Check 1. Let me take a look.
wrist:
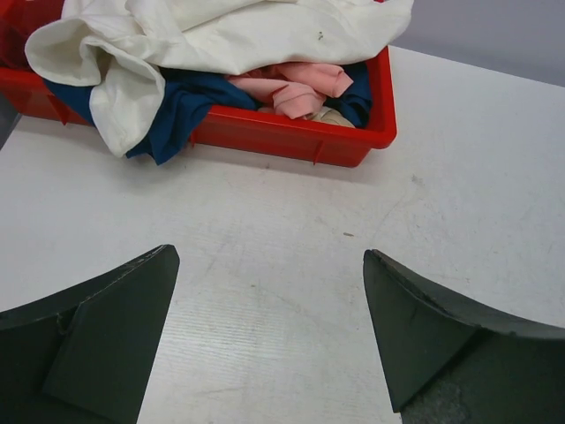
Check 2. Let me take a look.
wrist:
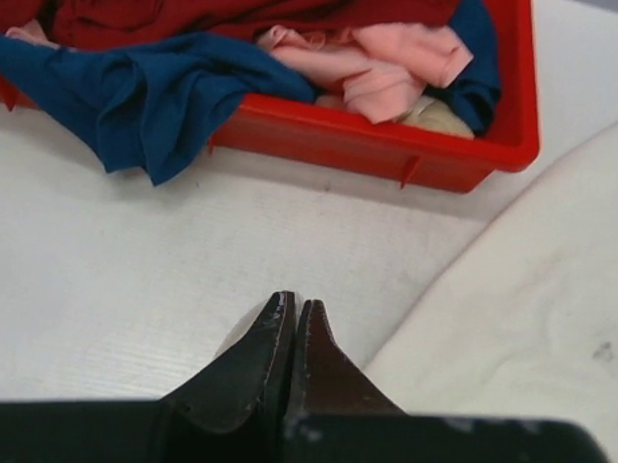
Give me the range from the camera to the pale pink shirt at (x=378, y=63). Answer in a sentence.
The pale pink shirt at (x=378, y=63) lies at roughly 328 mm from the camera.
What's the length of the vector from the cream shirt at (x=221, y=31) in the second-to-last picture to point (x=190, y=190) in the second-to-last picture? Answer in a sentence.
Measured in 3D, the distance from the cream shirt at (x=221, y=31) in the second-to-last picture to point (x=190, y=190) in the second-to-last picture is 166 mm.
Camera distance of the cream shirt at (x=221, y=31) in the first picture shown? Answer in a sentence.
The image puts the cream shirt at (x=221, y=31) in the first picture shown at a depth of 343 mm.
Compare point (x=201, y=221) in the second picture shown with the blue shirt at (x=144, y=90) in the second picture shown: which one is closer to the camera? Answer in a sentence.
Depth-wise, of point (x=201, y=221) in the second picture shown and the blue shirt at (x=144, y=90) in the second picture shown, the nearer is the blue shirt at (x=144, y=90) in the second picture shown.
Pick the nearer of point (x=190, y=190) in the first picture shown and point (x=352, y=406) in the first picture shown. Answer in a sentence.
Between point (x=190, y=190) in the first picture shown and point (x=352, y=406) in the first picture shown, the one more in the foreground is point (x=352, y=406) in the first picture shown.
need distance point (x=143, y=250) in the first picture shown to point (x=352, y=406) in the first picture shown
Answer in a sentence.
The distance separating point (x=143, y=250) in the first picture shown and point (x=352, y=406) in the first picture shown is roughly 248 mm.
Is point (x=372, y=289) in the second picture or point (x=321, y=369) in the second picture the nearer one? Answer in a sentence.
Of point (x=321, y=369) in the second picture and point (x=372, y=289) in the second picture, the one nearer the lens is point (x=321, y=369) in the second picture.
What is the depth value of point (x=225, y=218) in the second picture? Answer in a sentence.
From the look of it, point (x=225, y=218) in the second picture is 376 mm from the camera.
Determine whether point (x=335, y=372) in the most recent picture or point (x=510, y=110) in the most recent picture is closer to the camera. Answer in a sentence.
Of point (x=510, y=110) in the most recent picture and point (x=335, y=372) in the most recent picture, the one nearer the lens is point (x=335, y=372) in the most recent picture.
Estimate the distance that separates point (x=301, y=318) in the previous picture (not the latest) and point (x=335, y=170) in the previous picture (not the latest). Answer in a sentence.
The vector from point (x=301, y=318) in the previous picture (not the latest) to point (x=335, y=170) in the previous picture (not the latest) has a length of 185 mm.
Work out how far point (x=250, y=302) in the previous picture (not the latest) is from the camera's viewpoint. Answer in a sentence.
Seen from the camera, point (x=250, y=302) in the previous picture (not the latest) lies at a depth of 341 mm.
